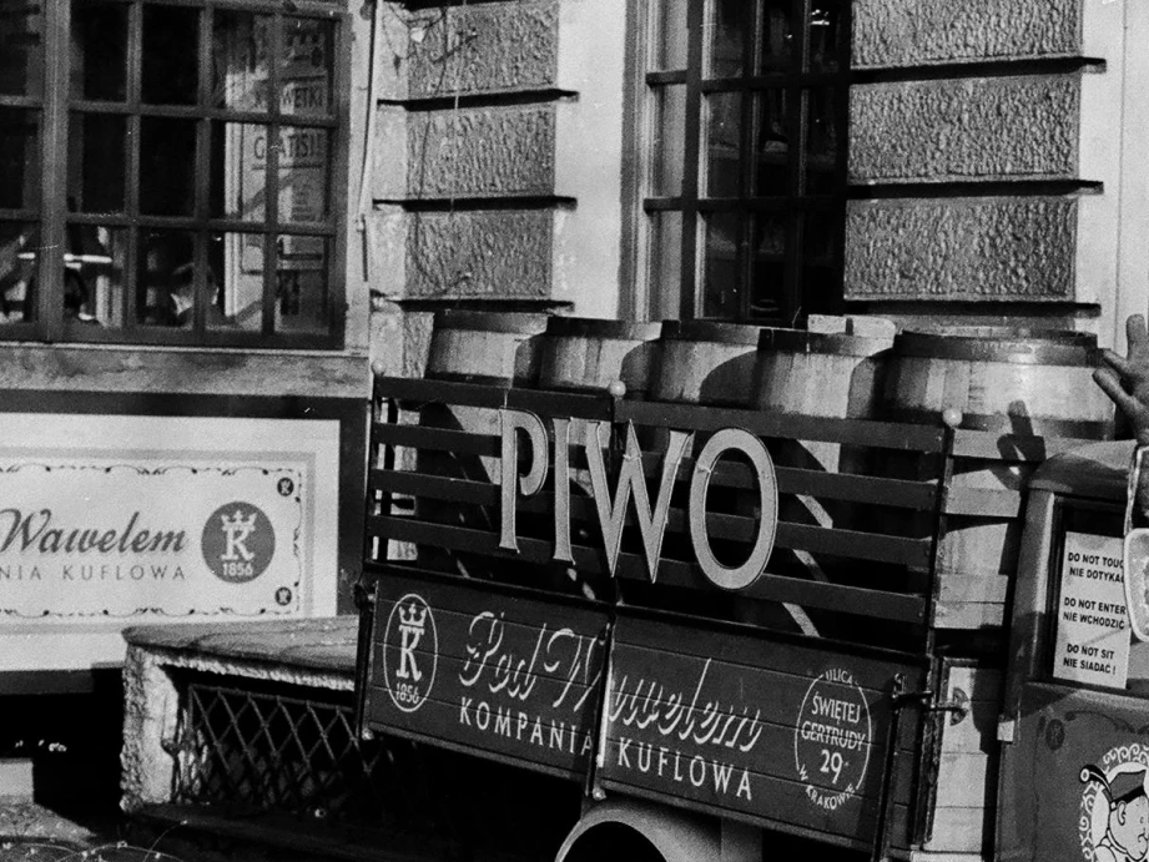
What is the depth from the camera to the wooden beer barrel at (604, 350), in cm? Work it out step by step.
Edges: (535, 349), (656, 359)
Real size across the view: about 34.1 cm
Size in the image = sqrt((656 - 535)^2 + (359 - 349)^2) = 121 px
Focal length: about 3290 px
Depth = focal length * real size / size in the image = 3290 * 34.1 / 121 = 927.2 cm
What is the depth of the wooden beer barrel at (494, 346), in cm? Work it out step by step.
Edges: (429, 340), (535, 349)
Real size across the view: about 31.4 cm
Size in the image = sqrt((535 - 429)^2 + (349 - 340)^2) = 106 px
Depth = focal length * real size / size in the image = 3290 * 31.4 / 106 = 974.6 cm
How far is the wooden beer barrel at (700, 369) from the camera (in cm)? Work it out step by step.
Edges: (655, 363), (758, 363)
Real size across the view: about 27.2 cm
Size in the image = 758 - 655 = 103 px
Depth = focal length * real size / size in the image = 3290 * 27.2 / 103 = 868.8 cm
